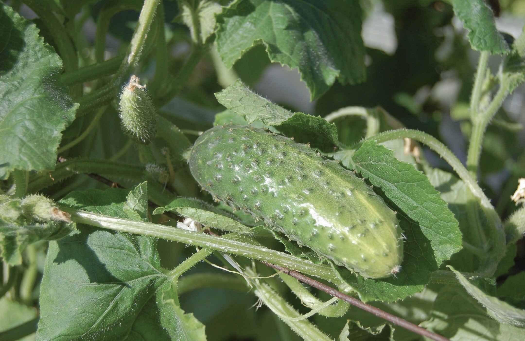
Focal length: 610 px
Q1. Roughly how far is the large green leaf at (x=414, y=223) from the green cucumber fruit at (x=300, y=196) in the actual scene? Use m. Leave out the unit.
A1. 0.055

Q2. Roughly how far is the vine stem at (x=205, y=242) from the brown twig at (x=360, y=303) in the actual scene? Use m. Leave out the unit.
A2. 0.071

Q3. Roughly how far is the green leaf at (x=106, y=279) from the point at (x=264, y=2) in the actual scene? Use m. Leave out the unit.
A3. 0.166

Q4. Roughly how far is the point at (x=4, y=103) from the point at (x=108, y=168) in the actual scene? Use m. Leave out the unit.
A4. 0.066

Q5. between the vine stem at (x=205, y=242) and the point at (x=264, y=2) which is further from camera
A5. point at (x=264, y=2)

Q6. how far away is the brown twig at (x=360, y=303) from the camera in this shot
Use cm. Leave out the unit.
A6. 25.7

